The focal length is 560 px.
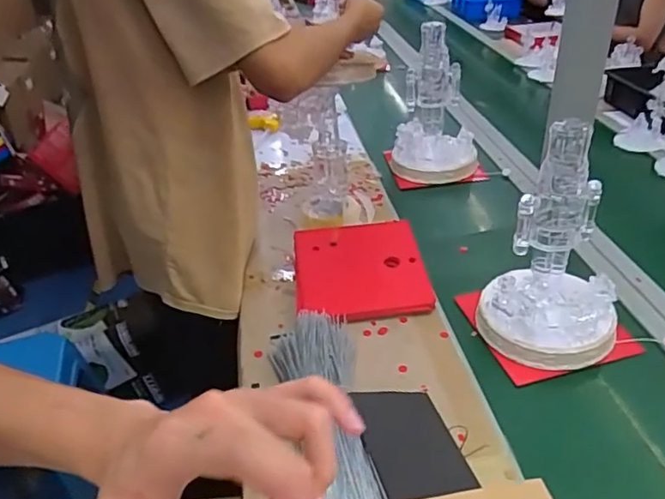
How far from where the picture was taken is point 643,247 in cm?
123.5

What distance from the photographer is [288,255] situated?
1.113 m

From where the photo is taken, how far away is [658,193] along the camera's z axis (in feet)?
4.149

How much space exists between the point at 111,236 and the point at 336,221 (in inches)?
16.03

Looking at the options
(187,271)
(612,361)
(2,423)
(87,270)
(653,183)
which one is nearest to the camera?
(2,423)

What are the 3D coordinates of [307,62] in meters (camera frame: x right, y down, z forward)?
(-0.033, -0.254, 0.784)

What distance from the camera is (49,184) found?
2.456 m

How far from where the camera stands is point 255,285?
3.460 feet

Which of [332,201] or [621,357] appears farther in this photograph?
[332,201]

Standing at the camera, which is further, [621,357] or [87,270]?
[87,270]

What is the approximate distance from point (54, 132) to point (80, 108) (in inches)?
66.89

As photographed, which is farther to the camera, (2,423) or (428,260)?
(428,260)

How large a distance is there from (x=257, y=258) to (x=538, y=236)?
1.822ft

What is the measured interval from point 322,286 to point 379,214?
1.120 feet

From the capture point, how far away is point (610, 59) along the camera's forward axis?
1787 mm

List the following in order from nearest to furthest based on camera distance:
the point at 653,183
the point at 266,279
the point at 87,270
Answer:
the point at 266,279 < the point at 653,183 < the point at 87,270

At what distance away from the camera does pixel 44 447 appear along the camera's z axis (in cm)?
30.4

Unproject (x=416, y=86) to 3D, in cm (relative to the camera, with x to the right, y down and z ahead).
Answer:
(20.0, -38.5, 134.6)

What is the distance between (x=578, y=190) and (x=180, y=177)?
0.576 m

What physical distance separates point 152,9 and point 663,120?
1.189 m

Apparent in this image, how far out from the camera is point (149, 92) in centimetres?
81.5

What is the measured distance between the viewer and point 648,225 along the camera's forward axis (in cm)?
124.9

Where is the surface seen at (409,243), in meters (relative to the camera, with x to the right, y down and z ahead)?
(0.142, -0.011, 1.031)
